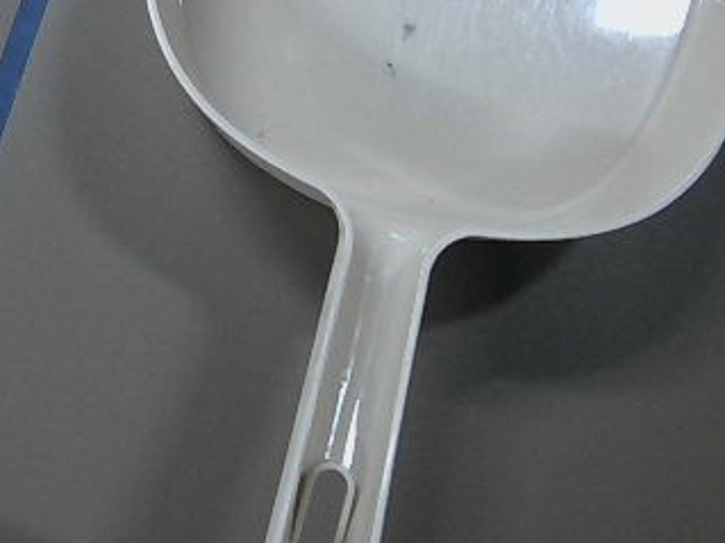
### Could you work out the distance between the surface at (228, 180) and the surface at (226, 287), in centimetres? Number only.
4.0

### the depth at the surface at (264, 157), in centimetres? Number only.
33.9

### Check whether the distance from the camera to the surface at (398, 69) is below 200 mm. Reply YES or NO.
NO

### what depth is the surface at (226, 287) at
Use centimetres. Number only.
38.5

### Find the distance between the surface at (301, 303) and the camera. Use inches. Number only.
15.3

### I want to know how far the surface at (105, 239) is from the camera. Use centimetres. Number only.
37.8

